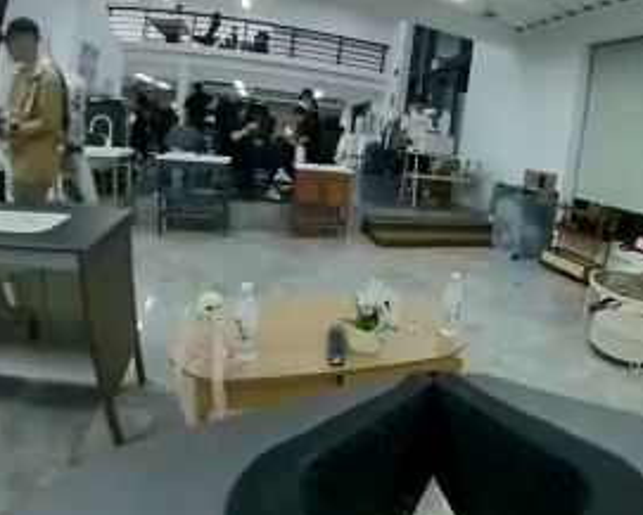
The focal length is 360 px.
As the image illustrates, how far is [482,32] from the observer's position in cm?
365.8

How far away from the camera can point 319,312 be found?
54.52 inches

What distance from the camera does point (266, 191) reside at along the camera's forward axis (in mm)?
4346

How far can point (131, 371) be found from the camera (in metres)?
1.675

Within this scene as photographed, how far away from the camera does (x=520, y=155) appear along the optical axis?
157.72 inches

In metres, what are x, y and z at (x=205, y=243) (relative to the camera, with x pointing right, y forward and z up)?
(-1.111, 3.528, 0.121)

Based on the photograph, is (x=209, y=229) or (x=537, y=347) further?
(x=209, y=229)

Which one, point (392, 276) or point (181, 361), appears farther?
point (392, 276)

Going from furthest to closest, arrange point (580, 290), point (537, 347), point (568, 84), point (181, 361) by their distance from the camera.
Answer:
point (568, 84) > point (580, 290) > point (537, 347) > point (181, 361)

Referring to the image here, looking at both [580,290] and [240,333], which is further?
[580,290]

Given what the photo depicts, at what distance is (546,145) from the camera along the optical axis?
11.592 feet

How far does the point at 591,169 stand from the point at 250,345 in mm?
3876

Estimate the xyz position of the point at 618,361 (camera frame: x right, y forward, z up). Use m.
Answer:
(1.673, 1.628, -0.695)

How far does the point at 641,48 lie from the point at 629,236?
199.5cm

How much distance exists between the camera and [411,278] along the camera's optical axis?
2.936m

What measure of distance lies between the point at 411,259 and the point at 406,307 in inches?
81.51

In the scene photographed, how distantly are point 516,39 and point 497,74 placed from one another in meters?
0.646

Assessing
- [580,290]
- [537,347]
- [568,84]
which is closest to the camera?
[537,347]

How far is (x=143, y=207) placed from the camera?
4.015m

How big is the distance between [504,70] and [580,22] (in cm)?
145.6

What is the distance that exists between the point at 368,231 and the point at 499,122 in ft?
8.228

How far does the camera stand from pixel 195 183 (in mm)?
3949

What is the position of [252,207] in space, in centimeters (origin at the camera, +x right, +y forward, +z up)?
(-77.4, 408.2, 54.1)
